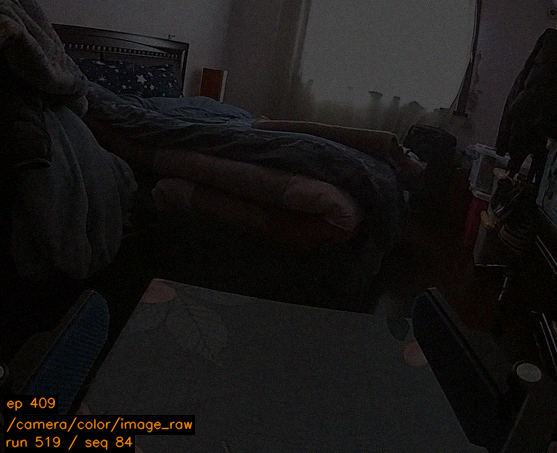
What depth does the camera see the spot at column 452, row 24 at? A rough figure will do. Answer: 105 inches
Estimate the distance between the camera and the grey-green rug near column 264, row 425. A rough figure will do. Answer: 16 inches
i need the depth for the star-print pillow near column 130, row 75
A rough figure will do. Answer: 84 inches
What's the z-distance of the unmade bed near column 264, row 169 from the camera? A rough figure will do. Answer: 35 inches
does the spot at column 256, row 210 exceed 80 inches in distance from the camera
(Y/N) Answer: N
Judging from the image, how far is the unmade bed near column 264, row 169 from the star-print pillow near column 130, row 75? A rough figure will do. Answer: 69 inches
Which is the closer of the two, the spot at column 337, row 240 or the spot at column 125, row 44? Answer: the spot at column 337, row 240
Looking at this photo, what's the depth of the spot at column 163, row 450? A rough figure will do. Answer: 14 inches
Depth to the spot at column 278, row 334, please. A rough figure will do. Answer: 23 inches
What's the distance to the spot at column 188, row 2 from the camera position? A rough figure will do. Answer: 109 inches
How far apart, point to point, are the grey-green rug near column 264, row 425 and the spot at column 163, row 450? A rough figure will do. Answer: 5 inches
